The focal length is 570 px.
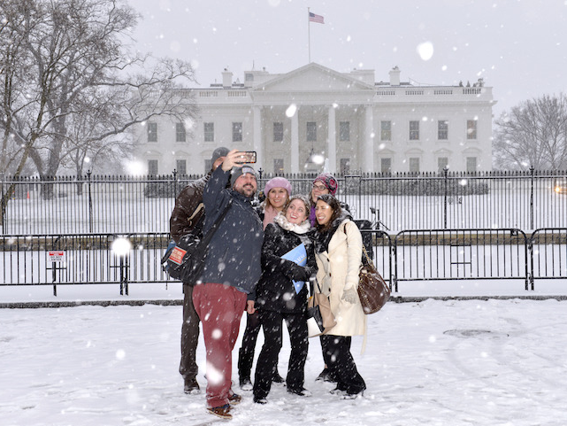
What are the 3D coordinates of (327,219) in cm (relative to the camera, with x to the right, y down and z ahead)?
(39, 6, 504)

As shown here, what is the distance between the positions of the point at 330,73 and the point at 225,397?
48720 millimetres

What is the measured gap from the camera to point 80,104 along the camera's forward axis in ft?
87.7

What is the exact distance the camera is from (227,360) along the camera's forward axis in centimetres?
464

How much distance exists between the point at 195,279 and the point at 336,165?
50523 mm

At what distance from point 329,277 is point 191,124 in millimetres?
52607

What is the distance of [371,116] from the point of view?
52.4 metres

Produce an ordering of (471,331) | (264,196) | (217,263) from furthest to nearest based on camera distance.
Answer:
1. (471,331)
2. (264,196)
3. (217,263)

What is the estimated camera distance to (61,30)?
24.4 metres

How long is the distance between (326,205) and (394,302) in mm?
5338

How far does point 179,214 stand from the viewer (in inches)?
190

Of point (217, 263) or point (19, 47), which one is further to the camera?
point (19, 47)

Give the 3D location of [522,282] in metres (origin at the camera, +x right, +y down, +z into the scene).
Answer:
(4.90, 1.42, 11.55)

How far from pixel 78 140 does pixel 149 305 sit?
25592 mm

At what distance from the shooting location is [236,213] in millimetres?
4659

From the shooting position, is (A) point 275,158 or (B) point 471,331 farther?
(A) point 275,158

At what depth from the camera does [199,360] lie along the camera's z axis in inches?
249

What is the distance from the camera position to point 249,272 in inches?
183

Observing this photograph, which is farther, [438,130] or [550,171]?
[438,130]

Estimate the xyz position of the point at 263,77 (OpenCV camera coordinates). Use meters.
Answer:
(-1.92, -12.79, 53.53)

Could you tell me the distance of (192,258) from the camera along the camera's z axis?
4664mm

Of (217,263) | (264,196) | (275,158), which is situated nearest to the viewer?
(217,263)

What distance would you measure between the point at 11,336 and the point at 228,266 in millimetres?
4634
